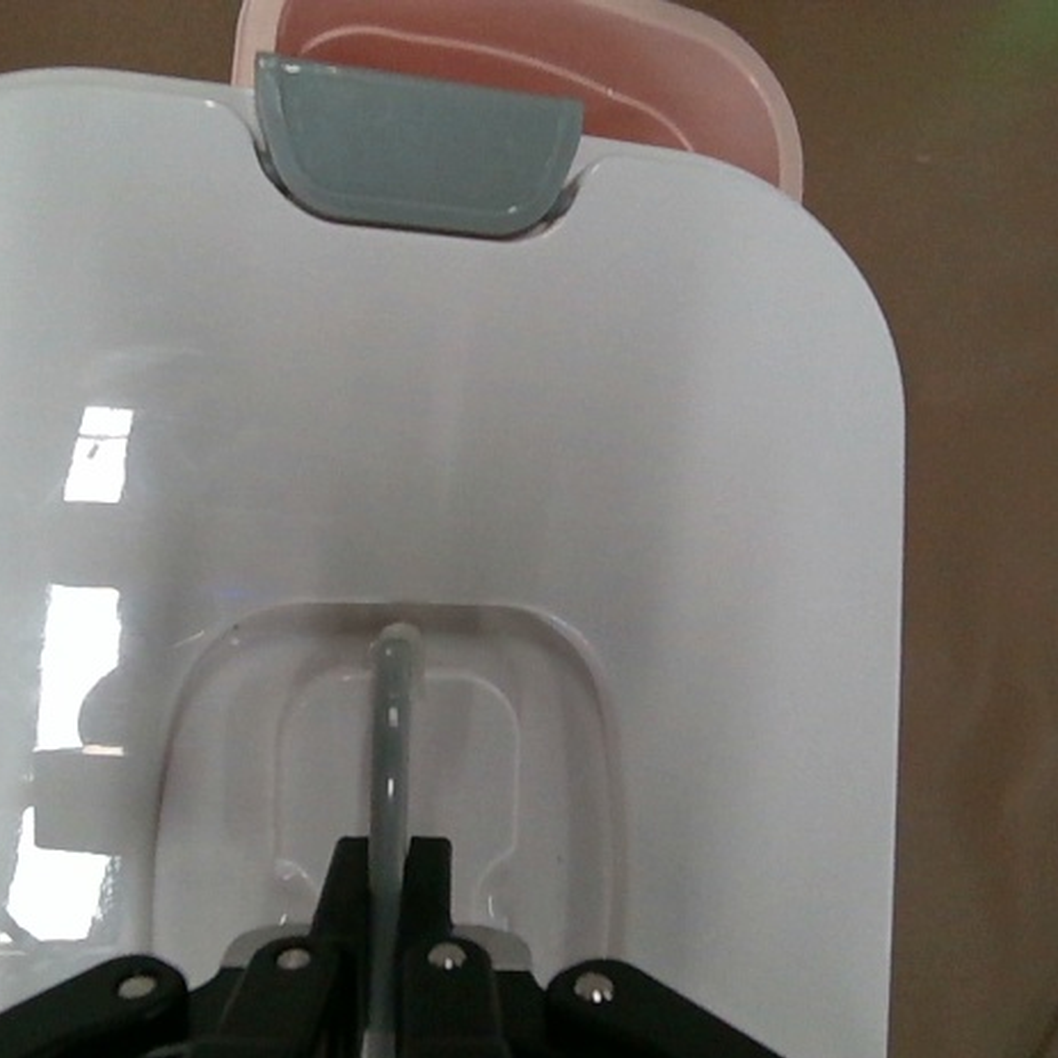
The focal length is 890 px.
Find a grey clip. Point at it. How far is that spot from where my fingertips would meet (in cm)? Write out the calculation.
Where the fingertips would meet: at (390, 893), depth ≈ 16.4 cm
Grey clip: at (371, 147), depth ≈ 16.1 cm
Forward = object depth - fingertip depth = 16.1 - 16.4 = -0.3 cm
Right of the fingertips ≈ -0.3 cm
Down from the fingertips ≈ -13.7 cm
Total distance = √(forward² + right² + down²) = √((-0.3)² + (-0.3)² + (-13.7)²) = 13.7 cm
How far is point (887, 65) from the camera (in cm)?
57.9
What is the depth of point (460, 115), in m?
0.160
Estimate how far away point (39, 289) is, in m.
0.161
